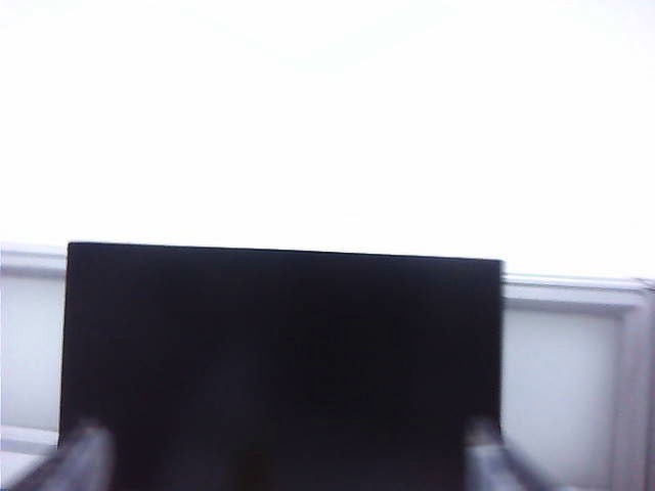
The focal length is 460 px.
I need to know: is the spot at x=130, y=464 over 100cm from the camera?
no
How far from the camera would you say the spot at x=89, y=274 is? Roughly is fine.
Around 58cm.
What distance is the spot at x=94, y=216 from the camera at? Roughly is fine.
About 71cm.
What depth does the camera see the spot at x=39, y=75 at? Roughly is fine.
It's about 72cm away.
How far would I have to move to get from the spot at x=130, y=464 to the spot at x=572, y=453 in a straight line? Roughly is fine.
About 64cm apart.
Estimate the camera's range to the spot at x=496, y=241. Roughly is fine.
It's roughly 67cm from the lens.
